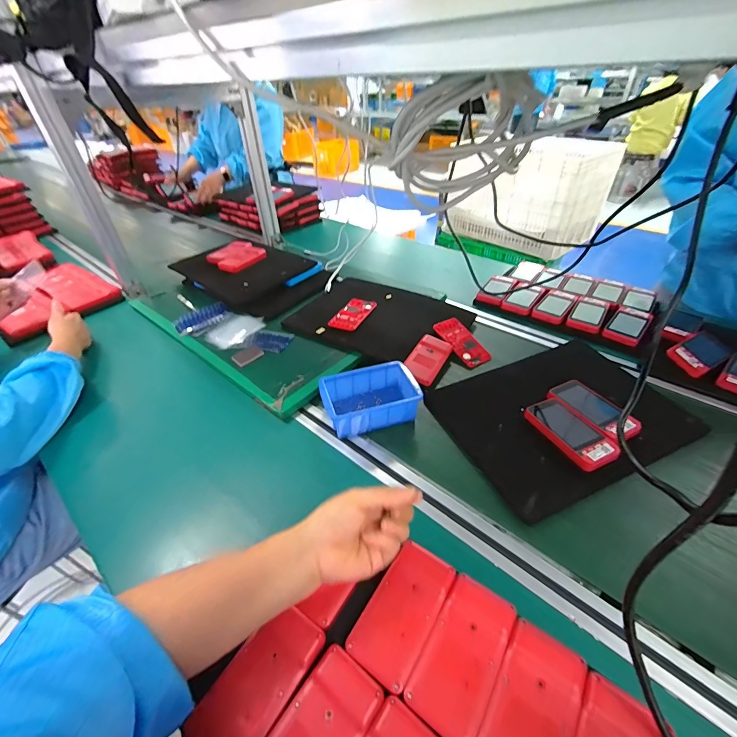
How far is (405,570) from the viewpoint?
373mm

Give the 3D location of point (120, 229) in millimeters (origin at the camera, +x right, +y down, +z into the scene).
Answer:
(-1301, -728, 1848)

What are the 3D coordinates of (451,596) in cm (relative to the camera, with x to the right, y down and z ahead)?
(8.4, 22.9, 35.4)

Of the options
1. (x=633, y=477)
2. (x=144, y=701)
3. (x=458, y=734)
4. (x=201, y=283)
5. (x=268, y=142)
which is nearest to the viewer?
(x=144, y=701)

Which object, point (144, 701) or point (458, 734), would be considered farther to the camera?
point (458, 734)

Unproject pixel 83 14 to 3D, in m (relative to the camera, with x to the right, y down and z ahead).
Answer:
(-0.372, -0.463, 0.461)

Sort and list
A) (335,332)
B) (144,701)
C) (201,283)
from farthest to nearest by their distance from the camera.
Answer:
(201,283) → (335,332) → (144,701)

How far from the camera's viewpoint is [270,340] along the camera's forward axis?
2.409ft

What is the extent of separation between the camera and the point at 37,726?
0.594ft

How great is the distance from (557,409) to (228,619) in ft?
1.667

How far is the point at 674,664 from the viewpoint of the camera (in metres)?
0.329

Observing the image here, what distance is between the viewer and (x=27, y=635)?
9.37 inches

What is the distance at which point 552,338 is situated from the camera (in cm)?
72.0

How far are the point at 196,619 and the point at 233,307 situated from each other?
64.2 cm

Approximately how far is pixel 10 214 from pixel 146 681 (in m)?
1.749

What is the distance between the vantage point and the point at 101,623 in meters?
0.259

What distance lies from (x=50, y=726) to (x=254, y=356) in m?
0.547

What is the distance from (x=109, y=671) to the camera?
22.7 cm

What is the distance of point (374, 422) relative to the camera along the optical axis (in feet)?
1.770

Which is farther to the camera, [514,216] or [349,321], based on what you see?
[514,216]

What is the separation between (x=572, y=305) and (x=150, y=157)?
7.441 feet

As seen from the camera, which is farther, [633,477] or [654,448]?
[654,448]

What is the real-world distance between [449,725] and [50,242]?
1783 millimetres
